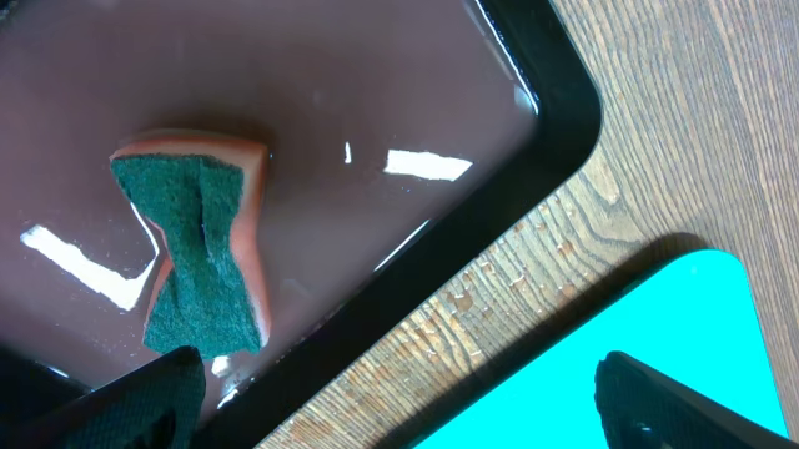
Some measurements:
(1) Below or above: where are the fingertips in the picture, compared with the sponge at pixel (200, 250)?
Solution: below
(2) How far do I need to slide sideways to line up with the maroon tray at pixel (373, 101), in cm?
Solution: left by 1.1 cm
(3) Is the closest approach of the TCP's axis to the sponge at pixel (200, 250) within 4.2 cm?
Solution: no
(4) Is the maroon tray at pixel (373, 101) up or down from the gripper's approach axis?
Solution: up
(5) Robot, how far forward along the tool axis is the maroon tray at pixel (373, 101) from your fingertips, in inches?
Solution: 4.5 in
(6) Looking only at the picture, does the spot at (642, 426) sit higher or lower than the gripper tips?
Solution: lower
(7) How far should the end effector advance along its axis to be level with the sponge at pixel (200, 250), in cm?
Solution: 6.8 cm
